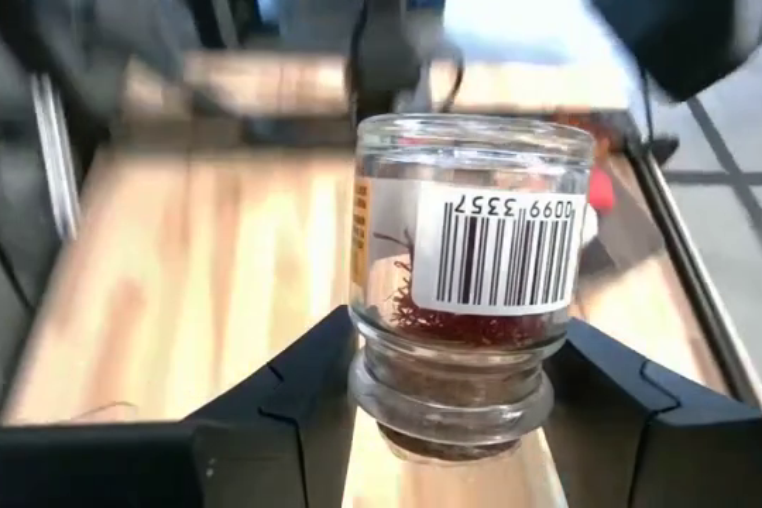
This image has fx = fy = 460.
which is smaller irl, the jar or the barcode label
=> barcode label
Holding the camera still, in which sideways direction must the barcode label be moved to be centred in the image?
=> left
